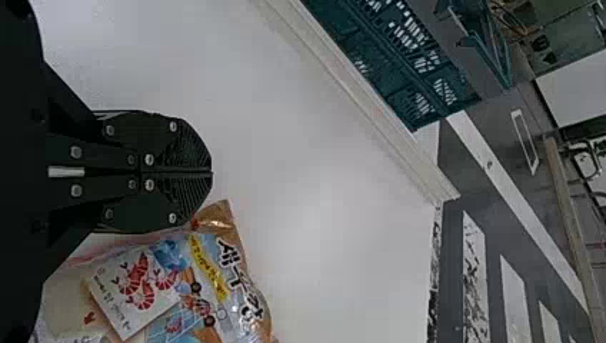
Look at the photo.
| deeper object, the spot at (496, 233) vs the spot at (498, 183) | the spot at (498, 183) |
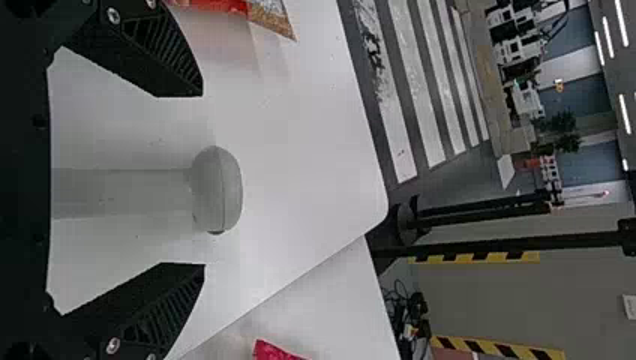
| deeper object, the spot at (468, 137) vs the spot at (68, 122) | the spot at (468, 137) |
